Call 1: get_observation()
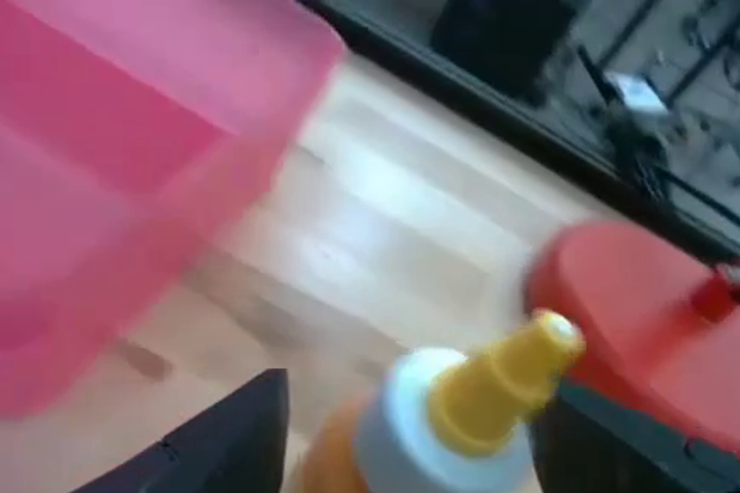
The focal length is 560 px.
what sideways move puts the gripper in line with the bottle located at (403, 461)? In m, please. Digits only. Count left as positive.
0.005
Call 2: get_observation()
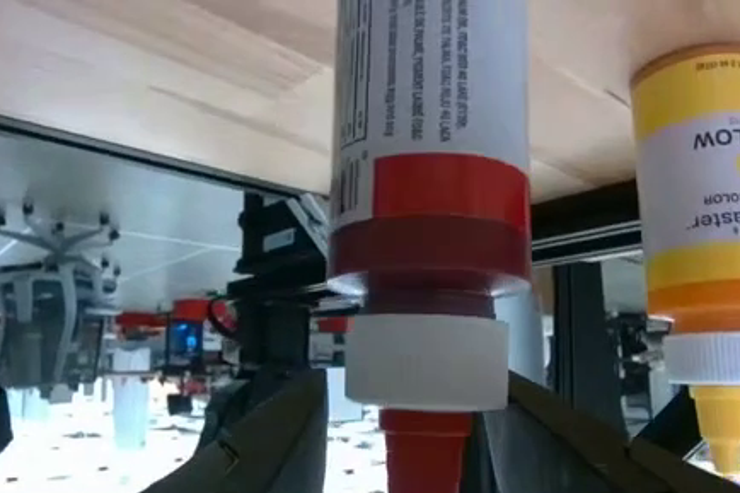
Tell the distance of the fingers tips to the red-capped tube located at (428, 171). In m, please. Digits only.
0.045
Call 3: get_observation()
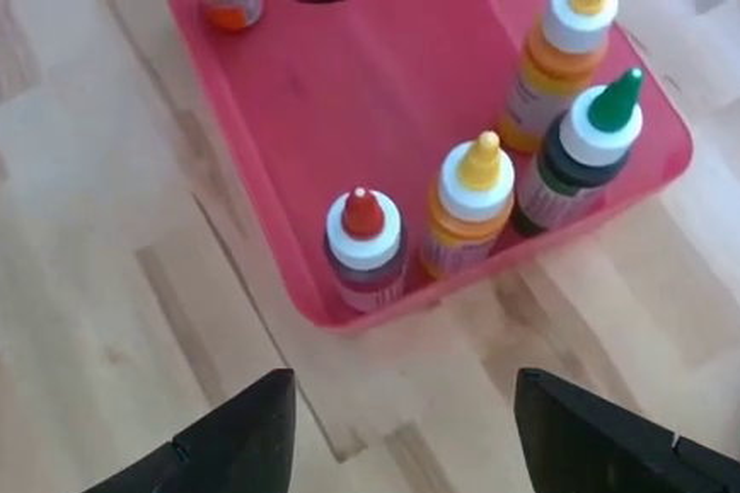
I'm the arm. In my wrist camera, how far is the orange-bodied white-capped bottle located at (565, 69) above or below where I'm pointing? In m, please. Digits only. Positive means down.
-0.069
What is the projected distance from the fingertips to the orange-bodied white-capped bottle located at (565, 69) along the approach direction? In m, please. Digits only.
0.163
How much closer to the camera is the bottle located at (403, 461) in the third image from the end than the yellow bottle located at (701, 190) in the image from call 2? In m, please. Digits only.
0.065
